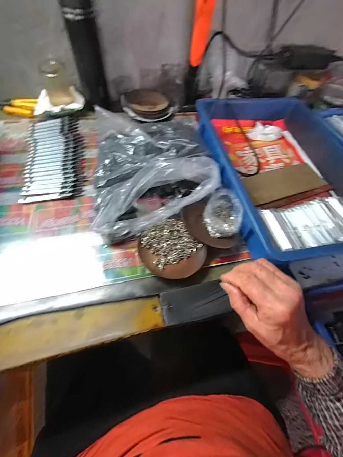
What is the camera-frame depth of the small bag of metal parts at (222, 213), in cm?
37.2
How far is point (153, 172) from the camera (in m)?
0.386
